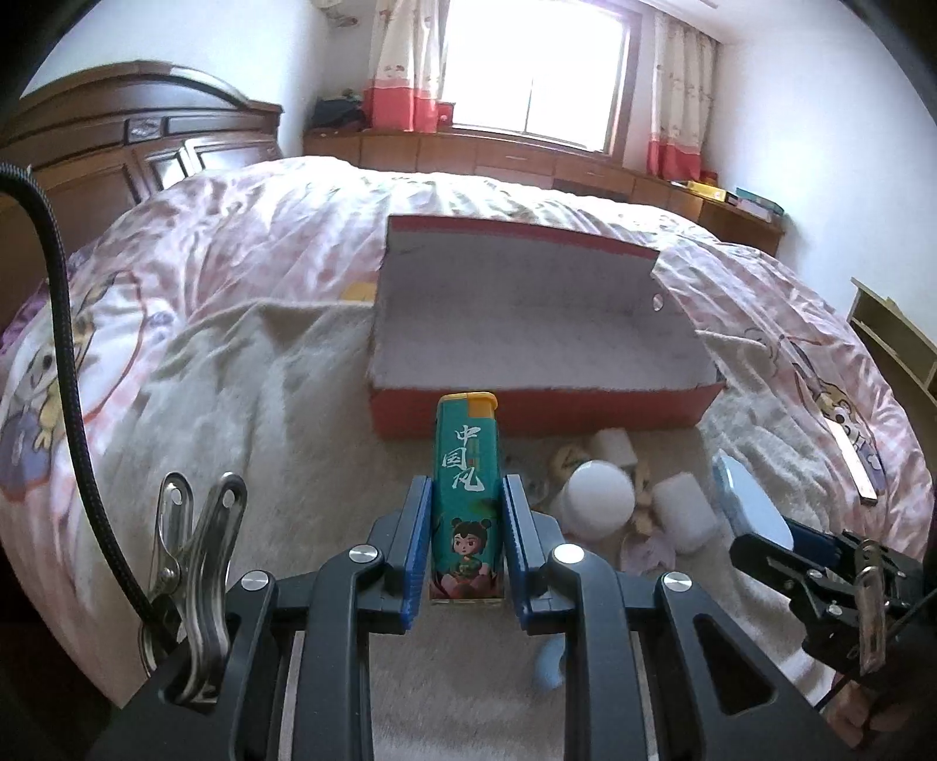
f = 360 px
### To pick up the green lighter, how wide is it across (cm)?
about 2.2 cm

### From where this photo was taken, how far away is the box (cm)?
about 33.6 cm

### I'd like the distance from the camera to the green lighter. (Unit: cm)
about 11.2 cm

